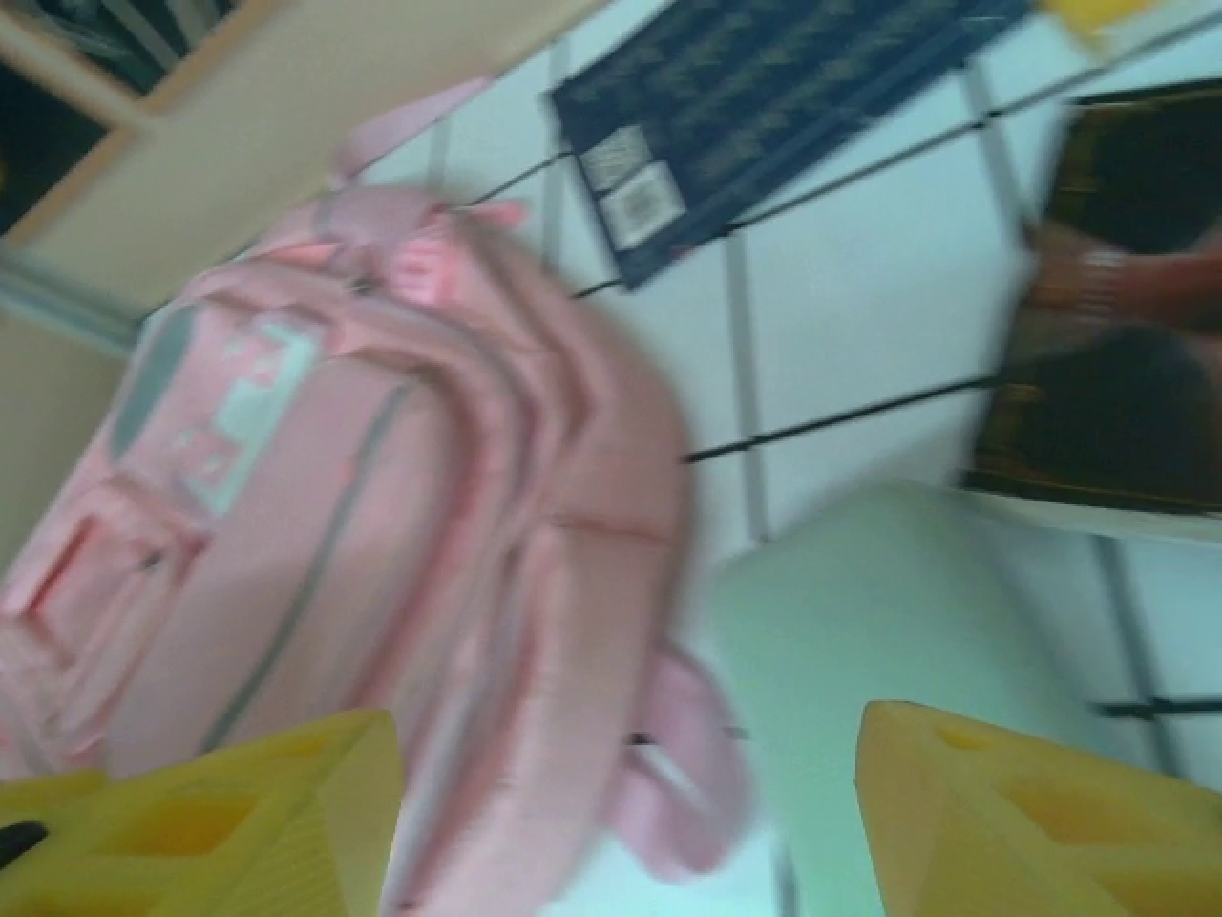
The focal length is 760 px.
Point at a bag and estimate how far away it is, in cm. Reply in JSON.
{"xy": [379, 476], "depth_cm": 30.2}
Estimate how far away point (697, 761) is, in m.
0.247
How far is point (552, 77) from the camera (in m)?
0.442
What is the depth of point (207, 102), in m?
0.539
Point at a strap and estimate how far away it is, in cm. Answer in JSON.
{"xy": [680, 835], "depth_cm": 24.1}
